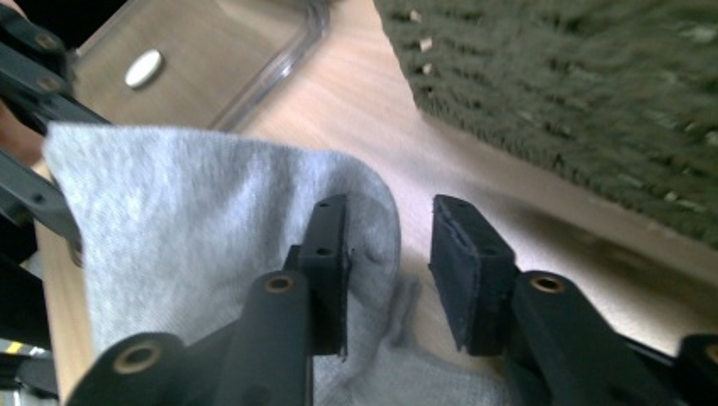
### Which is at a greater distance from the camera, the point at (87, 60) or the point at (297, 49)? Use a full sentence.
Out of the point at (87, 60) and the point at (297, 49), the one further from the camera is the point at (87, 60).

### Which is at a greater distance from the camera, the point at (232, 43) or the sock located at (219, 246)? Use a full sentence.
Out of the point at (232, 43) and the sock located at (219, 246), the one further from the camera is the point at (232, 43).

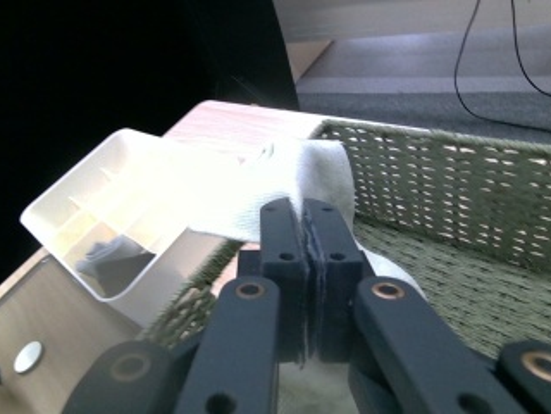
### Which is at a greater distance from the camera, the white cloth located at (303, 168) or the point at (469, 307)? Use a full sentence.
Out of the white cloth located at (303, 168) and the point at (469, 307), the one further from the camera is the point at (469, 307).

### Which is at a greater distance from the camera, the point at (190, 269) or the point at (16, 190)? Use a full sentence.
Out of the point at (190, 269) and the point at (16, 190), the one further from the camera is the point at (16, 190).

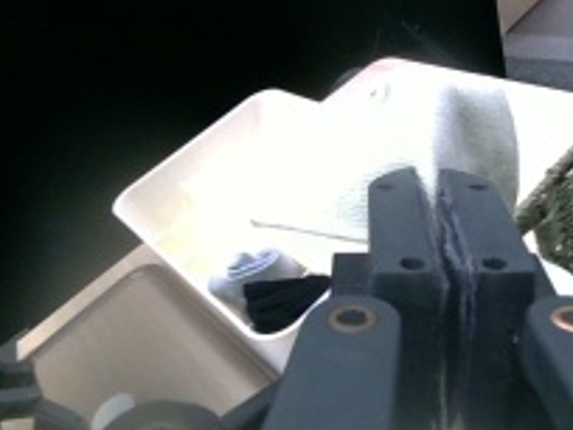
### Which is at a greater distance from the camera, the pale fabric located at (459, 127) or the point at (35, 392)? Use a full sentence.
Out of the pale fabric located at (459, 127) and the point at (35, 392), the one further from the camera is the point at (35, 392).

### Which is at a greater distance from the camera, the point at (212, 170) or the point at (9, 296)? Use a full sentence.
Out of the point at (212, 170) and the point at (9, 296), the one further from the camera is the point at (9, 296).

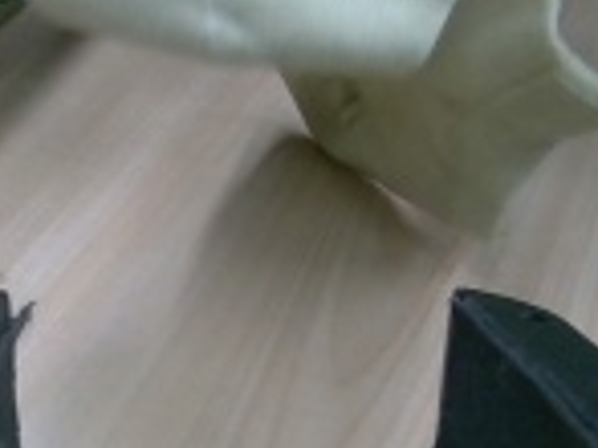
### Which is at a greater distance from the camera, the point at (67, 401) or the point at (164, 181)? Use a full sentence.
Out of the point at (67, 401) and the point at (164, 181), the one further from the camera is the point at (164, 181).

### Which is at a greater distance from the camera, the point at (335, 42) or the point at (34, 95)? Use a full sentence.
Out of the point at (335, 42) and the point at (34, 95), the one further from the camera is the point at (34, 95).

